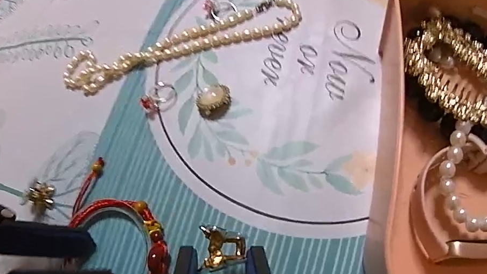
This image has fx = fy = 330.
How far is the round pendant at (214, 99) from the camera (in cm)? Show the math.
Physical size ≈ 2.0 cm
Edge pixels: (196, 106), (230, 94)
Size in the image = √((230 - 196)² + (106 - 94)²) = 36 px
Distance = focal length · physical size / size in the image = 330 · 2.0 / 36 = 18.3 cm
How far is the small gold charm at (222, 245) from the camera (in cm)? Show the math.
Physical size ≈ 1.6 cm
Edge pixels: (222, 228), (224, 267)
Size in the image = √((224 - 222)² + (267 - 228)²) = 39 px
Distance = focal length · physical size / size in the image = 330 · 1.6 / 39 = 13.5 cm
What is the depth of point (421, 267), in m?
0.127
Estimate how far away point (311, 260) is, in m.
0.143
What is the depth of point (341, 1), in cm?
18.6
